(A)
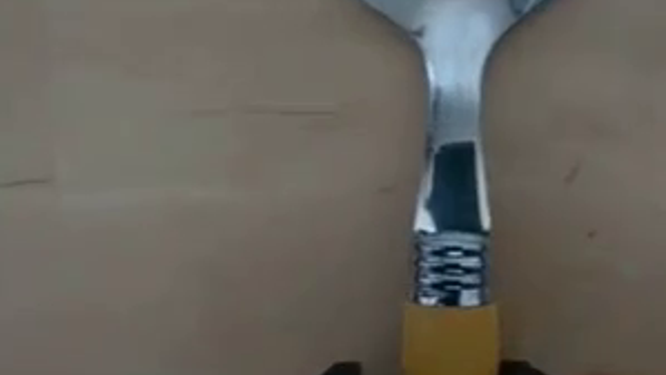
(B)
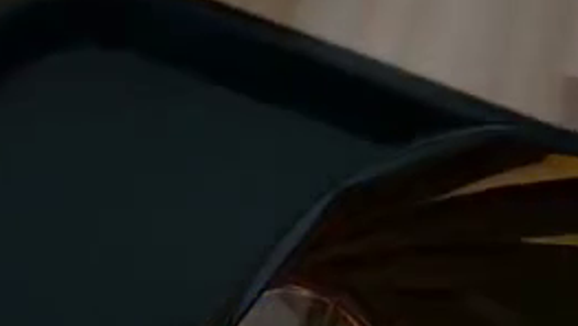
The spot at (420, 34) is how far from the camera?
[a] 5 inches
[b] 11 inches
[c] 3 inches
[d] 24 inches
[b]
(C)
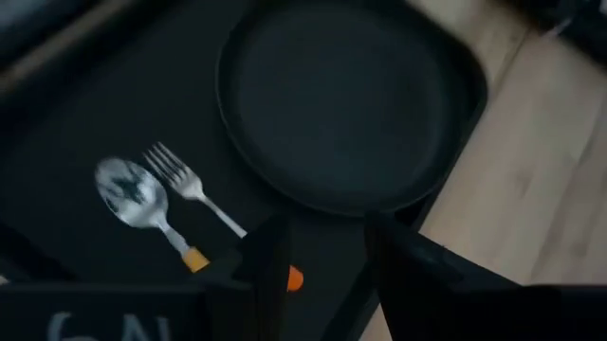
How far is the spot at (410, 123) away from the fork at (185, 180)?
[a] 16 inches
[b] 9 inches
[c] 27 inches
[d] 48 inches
[b]
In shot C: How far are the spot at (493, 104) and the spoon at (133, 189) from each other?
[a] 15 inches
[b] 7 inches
[a]
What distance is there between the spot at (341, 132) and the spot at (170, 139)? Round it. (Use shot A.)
1 inch
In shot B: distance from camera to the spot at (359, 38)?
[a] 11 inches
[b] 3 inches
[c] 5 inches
[a]
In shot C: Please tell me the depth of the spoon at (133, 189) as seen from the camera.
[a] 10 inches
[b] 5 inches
[a]
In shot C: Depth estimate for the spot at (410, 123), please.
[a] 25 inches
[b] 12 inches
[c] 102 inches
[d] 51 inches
[b]
